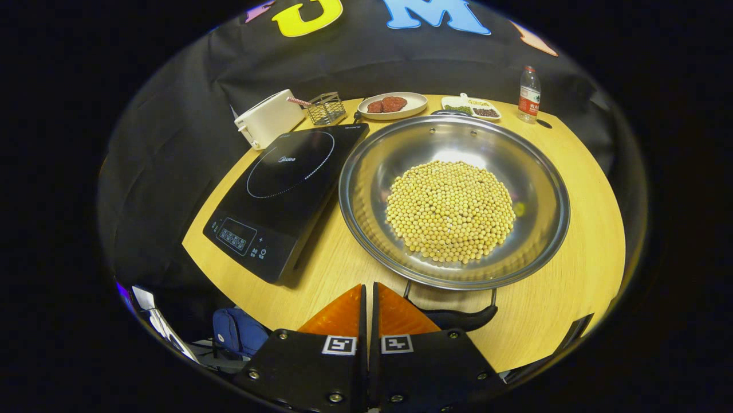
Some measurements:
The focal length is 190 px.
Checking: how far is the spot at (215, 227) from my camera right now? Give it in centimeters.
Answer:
24.4 cm
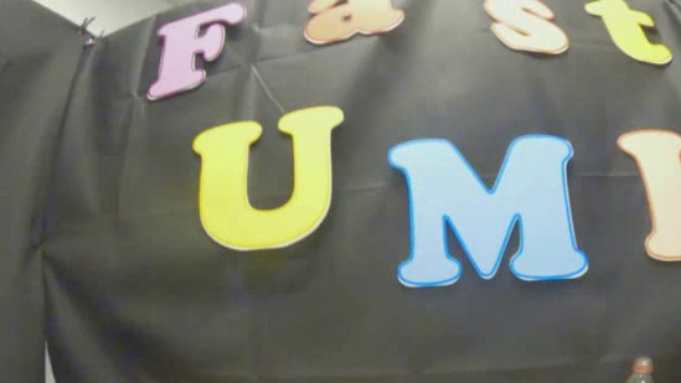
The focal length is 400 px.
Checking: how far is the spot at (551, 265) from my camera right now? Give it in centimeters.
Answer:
65.4 cm
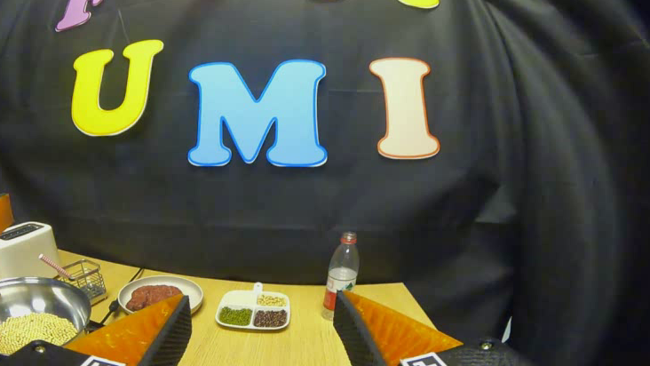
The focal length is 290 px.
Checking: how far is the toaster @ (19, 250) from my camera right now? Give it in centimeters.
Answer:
34.9 cm
